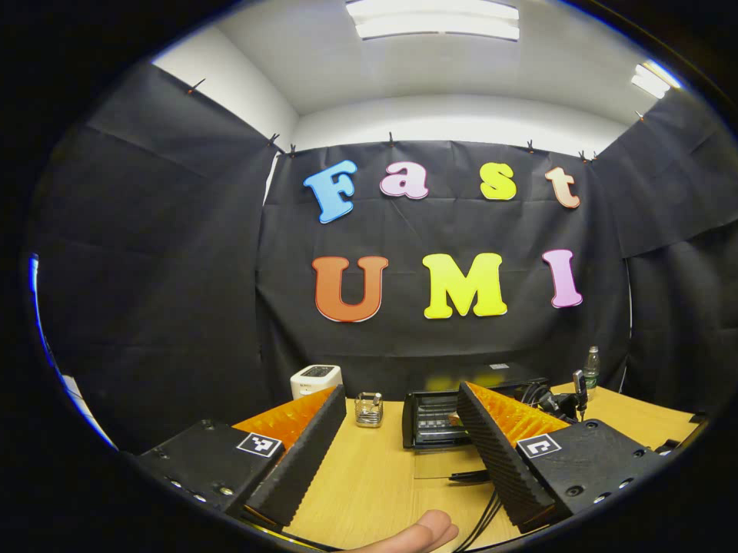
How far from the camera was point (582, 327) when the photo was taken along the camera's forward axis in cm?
74.2

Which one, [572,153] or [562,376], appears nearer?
[562,376]

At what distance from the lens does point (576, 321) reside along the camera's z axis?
2.496 feet

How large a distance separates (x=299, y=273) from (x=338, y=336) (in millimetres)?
330

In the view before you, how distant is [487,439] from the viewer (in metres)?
0.078

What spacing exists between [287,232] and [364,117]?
4.234 feet

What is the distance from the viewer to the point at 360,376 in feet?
2.931

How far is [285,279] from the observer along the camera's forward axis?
98.7 cm

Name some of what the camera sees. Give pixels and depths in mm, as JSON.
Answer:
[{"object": "oven", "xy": [434, 418], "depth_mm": 527}]

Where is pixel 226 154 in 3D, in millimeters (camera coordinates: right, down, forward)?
(-615, -562, 768)

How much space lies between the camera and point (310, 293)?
98.6 centimetres

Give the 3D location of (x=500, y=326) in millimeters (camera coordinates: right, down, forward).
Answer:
(511, 226, 843)

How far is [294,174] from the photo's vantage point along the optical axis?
110.1 centimetres

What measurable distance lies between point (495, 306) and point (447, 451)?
656 millimetres

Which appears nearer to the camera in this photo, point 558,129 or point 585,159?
point 585,159

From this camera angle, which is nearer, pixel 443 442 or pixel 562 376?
pixel 443 442

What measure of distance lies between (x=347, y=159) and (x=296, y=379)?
1102mm

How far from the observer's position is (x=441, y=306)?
90.6 centimetres
